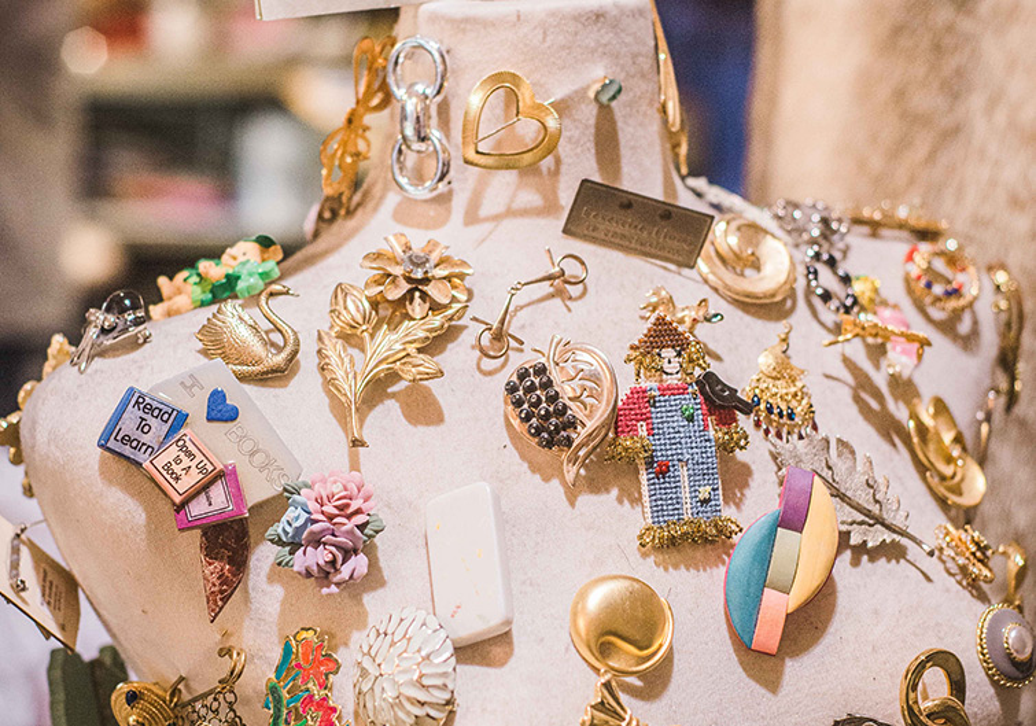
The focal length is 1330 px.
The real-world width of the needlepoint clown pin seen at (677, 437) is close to 4.5 centimeters.
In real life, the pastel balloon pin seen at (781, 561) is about 5.9 centimeters long.
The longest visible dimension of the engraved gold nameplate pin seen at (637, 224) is 5.0 centimeters.
